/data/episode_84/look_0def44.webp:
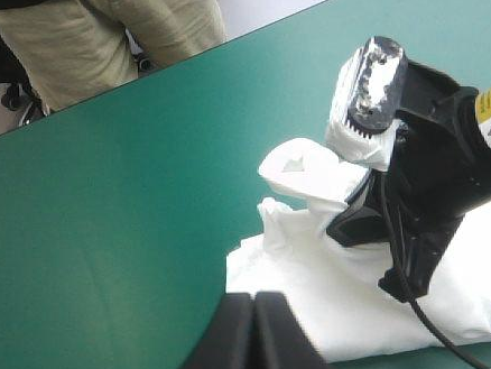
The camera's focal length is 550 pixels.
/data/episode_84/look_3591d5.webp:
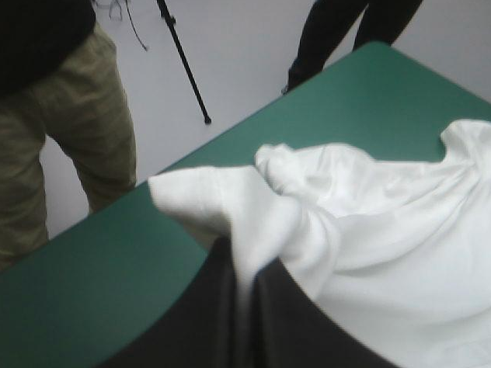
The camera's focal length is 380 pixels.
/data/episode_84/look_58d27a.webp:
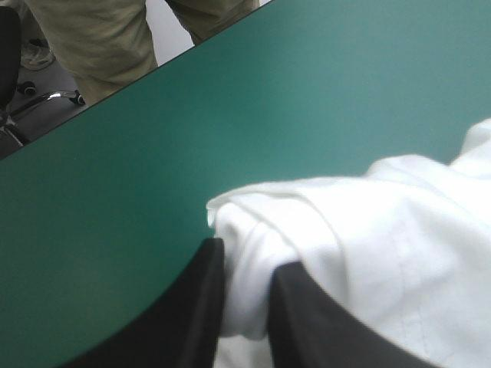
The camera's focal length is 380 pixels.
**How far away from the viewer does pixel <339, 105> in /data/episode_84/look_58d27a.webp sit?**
About 29.2 cm.

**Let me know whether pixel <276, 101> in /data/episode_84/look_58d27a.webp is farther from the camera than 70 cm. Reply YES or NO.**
NO.

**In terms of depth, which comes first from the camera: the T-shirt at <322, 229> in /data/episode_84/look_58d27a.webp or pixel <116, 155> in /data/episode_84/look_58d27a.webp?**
The T-shirt at <322, 229> in /data/episode_84/look_58d27a.webp.

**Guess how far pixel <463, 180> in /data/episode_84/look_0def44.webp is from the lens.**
About 32.4 cm.

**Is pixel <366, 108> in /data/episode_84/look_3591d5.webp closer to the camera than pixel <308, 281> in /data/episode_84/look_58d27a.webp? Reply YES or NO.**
NO.

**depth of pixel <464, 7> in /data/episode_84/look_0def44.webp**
About 61.8 cm.

